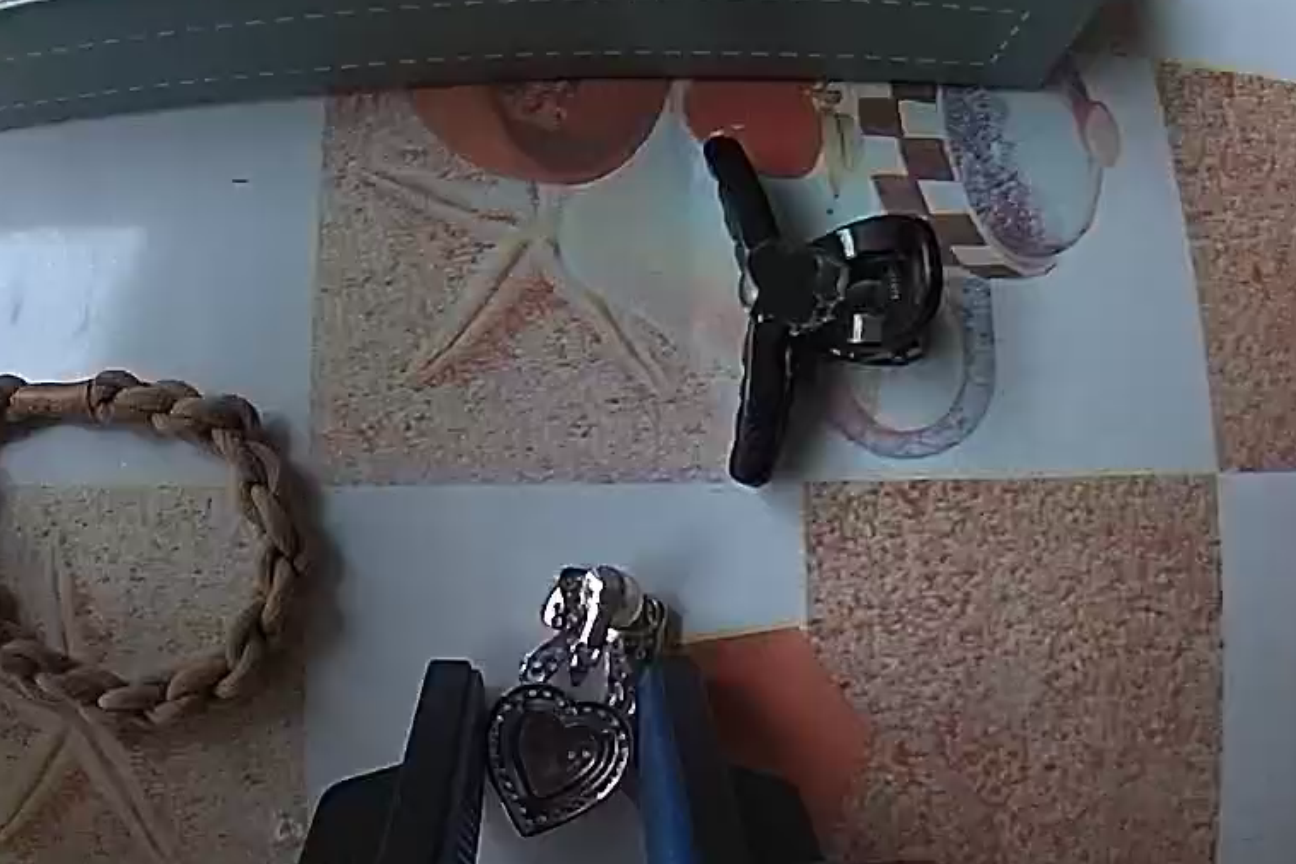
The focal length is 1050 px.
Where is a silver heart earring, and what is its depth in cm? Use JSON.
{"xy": [566, 736], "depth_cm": 12.4}
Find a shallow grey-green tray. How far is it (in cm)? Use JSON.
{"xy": [309, 45], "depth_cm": 12.7}
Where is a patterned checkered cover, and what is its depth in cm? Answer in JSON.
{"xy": [1266, 292], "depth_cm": 13.4}
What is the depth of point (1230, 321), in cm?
13.3
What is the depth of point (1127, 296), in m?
0.13
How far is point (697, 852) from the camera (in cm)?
8.2
